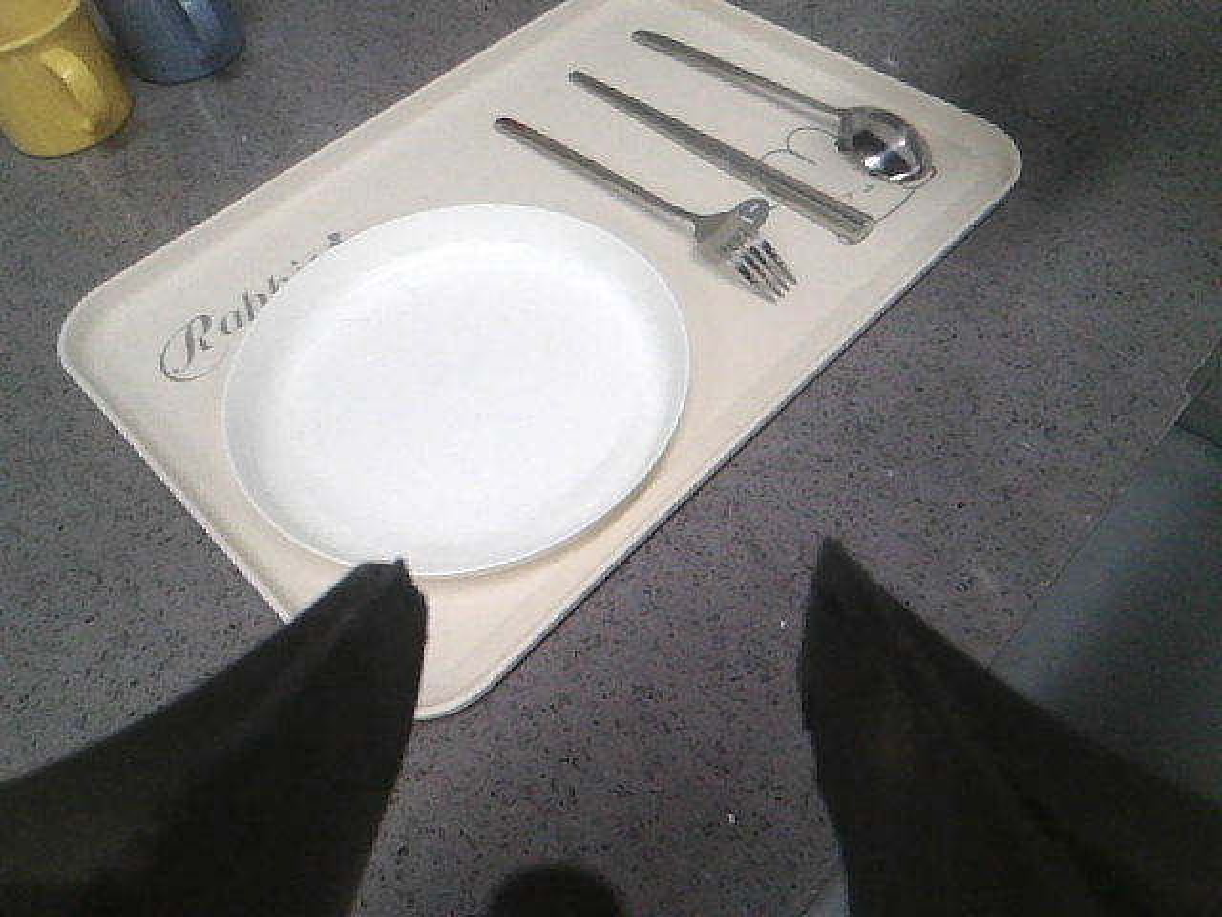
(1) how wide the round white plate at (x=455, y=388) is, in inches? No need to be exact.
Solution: 7 inches
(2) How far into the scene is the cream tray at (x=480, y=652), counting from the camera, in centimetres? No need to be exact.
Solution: 32 centimetres
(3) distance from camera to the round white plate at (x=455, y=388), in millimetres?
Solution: 384 millimetres
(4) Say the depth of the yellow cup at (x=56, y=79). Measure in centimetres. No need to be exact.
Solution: 46 centimetres
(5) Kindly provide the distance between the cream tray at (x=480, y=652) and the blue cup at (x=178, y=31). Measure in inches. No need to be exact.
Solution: 15 inches
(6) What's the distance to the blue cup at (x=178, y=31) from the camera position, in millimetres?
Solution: 504 millimetres
